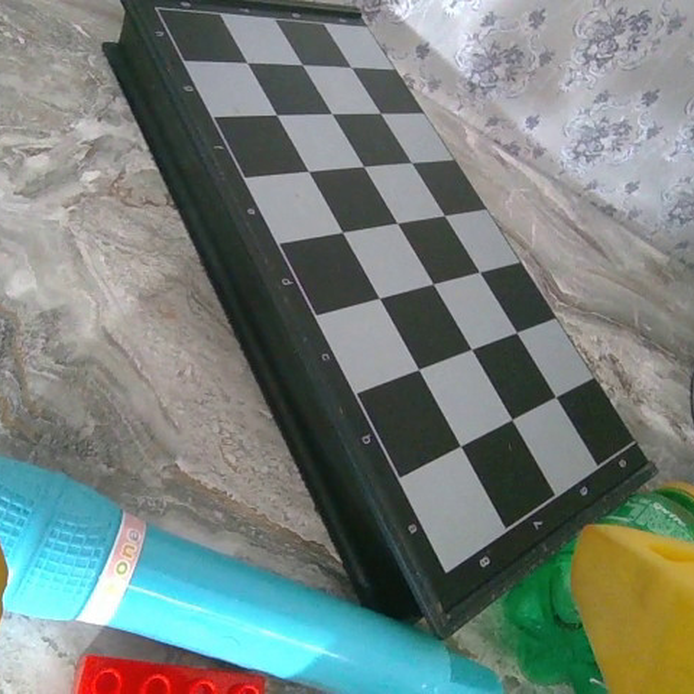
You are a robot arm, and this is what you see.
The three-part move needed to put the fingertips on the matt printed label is 54mm to the left, 72mm down and 58mm forward.
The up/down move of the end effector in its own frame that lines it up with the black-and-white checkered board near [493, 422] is 78mm down.
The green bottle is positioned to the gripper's right.
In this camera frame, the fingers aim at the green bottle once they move down.
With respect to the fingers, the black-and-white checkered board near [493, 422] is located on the right.
